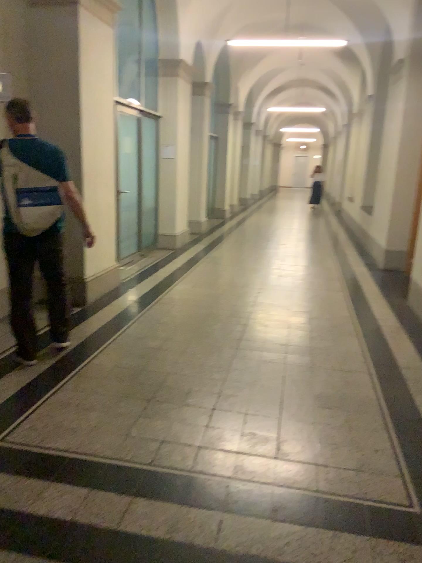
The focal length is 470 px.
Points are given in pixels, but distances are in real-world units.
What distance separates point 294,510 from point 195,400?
105cm

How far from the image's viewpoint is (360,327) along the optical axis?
14.3ft

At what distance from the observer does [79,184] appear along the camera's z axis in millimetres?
4551

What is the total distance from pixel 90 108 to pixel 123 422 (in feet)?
10.4

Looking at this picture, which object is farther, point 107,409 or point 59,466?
point 107,409

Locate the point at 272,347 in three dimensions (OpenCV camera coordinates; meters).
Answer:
(0.51, 0.59, 3.82)

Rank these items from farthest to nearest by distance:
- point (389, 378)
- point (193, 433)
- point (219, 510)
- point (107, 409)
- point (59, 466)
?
1. point (389, 378)
2. point (107, 409)
3. point (193, 433)
4. point (59, 466)
5. point (219, 510)

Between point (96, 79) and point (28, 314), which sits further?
point (96, 79)

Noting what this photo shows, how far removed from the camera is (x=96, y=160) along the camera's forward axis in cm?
468

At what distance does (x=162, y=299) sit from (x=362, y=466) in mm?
2984

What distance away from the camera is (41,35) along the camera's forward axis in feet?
14.3

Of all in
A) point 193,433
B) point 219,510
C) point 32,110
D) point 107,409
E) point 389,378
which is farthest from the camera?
point 32,110

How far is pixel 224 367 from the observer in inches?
135

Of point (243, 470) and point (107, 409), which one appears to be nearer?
point (243, 470)

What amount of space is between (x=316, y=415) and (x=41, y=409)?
1.63 meters

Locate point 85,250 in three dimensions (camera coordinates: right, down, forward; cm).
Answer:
(-127, -25, 476)

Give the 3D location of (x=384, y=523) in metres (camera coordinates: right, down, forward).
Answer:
(0.73, 1.04, 1.97)

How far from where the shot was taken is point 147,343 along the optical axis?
3.82 metres

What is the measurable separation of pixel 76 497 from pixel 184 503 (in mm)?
471

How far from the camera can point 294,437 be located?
2.56 m

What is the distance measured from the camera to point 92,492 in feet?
6.78

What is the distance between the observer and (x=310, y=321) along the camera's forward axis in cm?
448

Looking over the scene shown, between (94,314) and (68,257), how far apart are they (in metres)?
0.60
